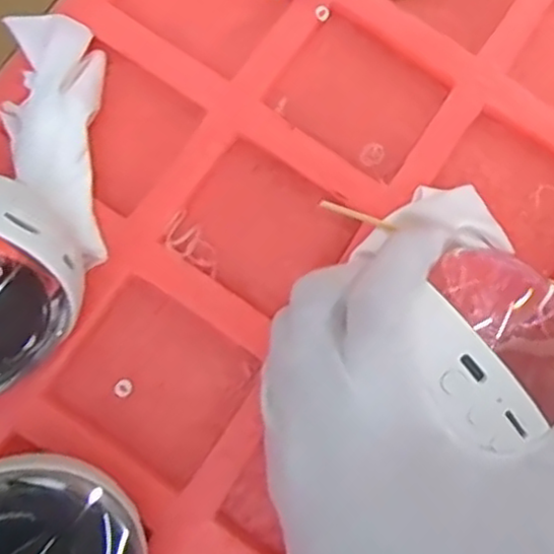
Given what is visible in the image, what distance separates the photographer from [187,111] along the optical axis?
0.29m

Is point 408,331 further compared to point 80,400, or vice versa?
point 80,400

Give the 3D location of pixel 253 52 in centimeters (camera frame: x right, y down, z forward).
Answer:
(-1.0, -9.6, 29.1)

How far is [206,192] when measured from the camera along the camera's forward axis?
0.29 meters

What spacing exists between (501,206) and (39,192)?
18.2cm

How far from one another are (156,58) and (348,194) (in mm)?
99

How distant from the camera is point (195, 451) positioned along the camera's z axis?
29.1 cm

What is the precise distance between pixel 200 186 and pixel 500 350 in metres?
0.14

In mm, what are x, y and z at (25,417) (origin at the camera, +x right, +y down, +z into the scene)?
(-91, 50, 293)

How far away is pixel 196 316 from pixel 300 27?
12.8 cm

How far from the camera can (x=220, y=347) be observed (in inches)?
11.48

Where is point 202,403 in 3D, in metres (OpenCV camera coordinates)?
(-0.027, 0.048, 0.296)

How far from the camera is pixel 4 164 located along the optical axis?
28.8 cm

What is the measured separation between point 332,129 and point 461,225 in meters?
0.07

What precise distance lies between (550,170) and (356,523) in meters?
0.16

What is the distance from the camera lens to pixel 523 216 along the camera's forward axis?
0.930 ft

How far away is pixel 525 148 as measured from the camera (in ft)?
0.94

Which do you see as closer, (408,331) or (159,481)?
(408,331)

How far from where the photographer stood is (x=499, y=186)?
285 mm

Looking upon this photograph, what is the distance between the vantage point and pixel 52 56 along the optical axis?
0.29m
